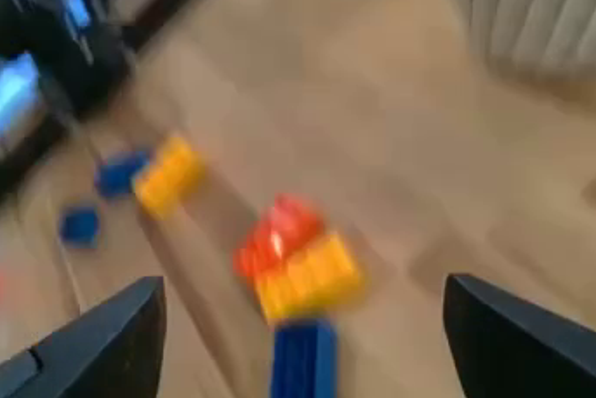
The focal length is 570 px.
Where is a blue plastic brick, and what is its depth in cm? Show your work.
Position in the image: (303, 379)
Edges: (272, 376), (336, 379)
Span in pixels = √((336 − 272)² + (379 − 376)²) = 64 px
Actual span ≈ 3.7 cm
Distance from the camera = focal length × actual span ÷ span in pixels = 570 × 3.7 ÷ 64 = 33.0 cm
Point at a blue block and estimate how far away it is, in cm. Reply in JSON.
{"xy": [79, 219], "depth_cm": 53.8}
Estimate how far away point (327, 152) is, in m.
0.42
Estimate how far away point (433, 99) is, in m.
0.39
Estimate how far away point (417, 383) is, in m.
0.30
